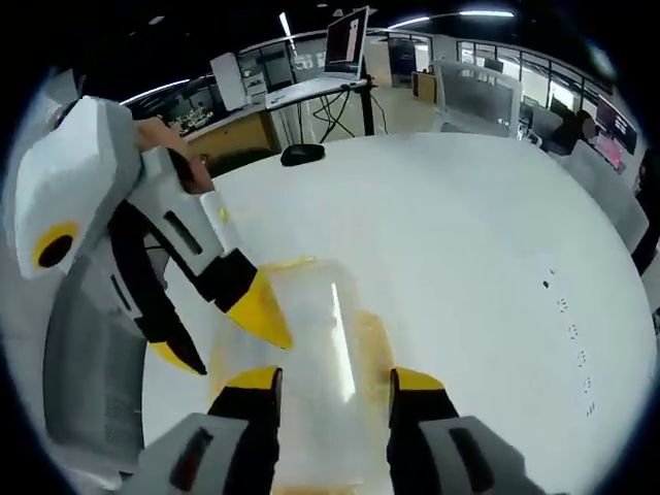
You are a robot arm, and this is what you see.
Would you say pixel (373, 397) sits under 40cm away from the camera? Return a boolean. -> True
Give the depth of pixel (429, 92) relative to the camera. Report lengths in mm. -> 2742
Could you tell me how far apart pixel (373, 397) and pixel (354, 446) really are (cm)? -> 5.1
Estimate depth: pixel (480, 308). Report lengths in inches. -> 7.7
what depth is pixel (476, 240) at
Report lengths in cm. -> 24.8
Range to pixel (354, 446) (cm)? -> 14.2
